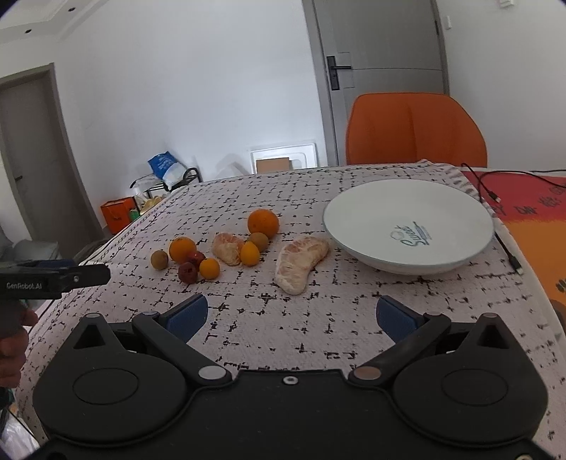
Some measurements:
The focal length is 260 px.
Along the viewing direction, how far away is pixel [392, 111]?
73.2 cm
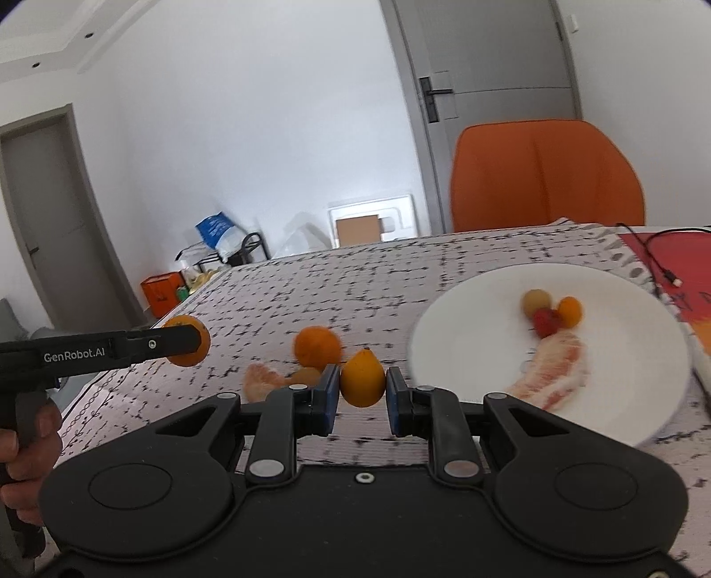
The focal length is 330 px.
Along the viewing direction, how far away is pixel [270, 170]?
178.4 cm
